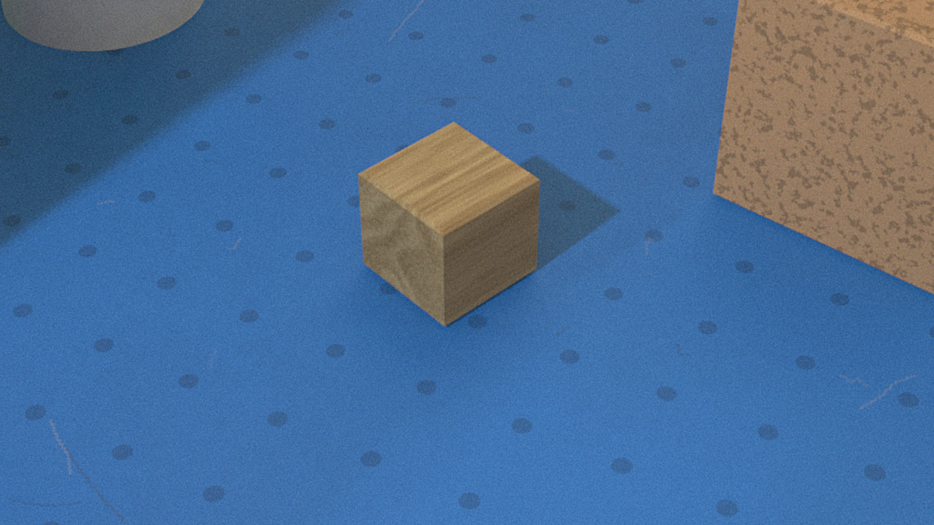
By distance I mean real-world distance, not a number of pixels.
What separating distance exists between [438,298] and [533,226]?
0.03m

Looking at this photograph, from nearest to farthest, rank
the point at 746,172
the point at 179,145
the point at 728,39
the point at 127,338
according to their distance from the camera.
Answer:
1. the point at 127,338
2. the point at 746,172
3. the point at 179,145
4. the point at 728,39

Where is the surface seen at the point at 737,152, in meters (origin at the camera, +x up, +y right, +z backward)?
(0.024, 0.058, -0.336)

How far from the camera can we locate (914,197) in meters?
0.31

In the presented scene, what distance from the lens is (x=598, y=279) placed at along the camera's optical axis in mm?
328

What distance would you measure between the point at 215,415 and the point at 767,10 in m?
0.13

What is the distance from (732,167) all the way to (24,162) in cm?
15.9

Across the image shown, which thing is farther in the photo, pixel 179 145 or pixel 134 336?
pixel 179 145

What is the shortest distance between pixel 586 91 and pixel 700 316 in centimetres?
8.0

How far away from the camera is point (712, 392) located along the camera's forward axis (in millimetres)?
304

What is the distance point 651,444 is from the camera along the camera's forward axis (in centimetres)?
29.4

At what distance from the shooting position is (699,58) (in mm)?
387

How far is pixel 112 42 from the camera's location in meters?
0.39

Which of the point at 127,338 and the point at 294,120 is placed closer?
the point at 127,338

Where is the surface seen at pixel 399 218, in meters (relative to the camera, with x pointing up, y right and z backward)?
(0.009, -0.013, -0.310)

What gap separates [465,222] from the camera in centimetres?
30.3

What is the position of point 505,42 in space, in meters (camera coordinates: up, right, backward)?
(0.055, 0.010, -0.393)

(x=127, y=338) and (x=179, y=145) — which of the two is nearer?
(x=127, y=338)

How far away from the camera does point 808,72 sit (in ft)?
1.03

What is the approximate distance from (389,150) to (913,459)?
0.448 ft

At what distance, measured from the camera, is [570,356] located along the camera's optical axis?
1.021ft

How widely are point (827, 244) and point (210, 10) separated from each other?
0.17m

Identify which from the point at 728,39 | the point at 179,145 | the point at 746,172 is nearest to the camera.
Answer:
the point at 746,172
